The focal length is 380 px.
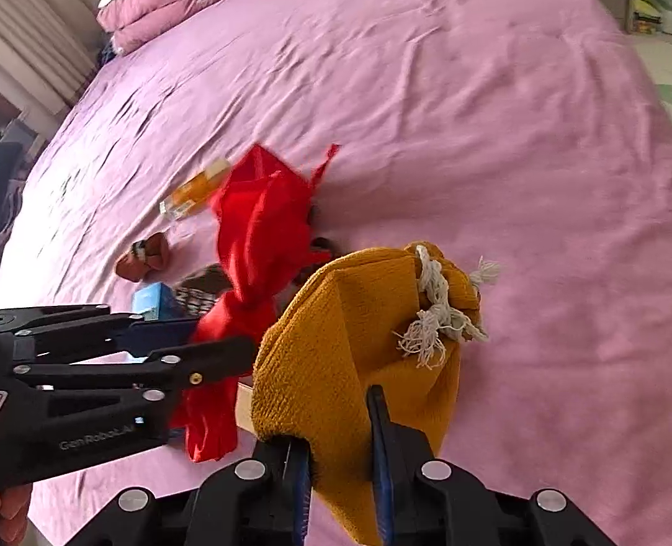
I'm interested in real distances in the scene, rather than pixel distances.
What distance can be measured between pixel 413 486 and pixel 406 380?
67 mm

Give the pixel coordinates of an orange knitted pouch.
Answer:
(353, 333)

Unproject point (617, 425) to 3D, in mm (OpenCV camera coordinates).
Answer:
(220, 114, 219)

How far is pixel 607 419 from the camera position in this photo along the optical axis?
225mm

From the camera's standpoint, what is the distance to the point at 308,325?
10.1cm

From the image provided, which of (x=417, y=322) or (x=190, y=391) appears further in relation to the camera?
(x=190, y=391)

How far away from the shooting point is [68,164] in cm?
94.8

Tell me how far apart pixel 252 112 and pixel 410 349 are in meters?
0.562

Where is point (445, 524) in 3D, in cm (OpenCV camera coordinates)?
(2.1, 4.7, 5.8)

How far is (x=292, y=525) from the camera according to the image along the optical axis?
0.062 meters

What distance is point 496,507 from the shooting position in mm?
63

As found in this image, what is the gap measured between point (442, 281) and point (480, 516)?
10.2cm

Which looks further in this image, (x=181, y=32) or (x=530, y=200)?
(x=181, y=32)

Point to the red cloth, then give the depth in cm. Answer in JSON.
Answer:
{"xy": [260, 234], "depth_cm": 17.2}

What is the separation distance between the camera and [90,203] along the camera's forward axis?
2.320 ft

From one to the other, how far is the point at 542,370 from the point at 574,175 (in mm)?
207

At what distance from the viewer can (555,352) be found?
0.877ft

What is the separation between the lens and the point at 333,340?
101 mm

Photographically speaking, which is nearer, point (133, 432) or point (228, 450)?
point (133, 432)
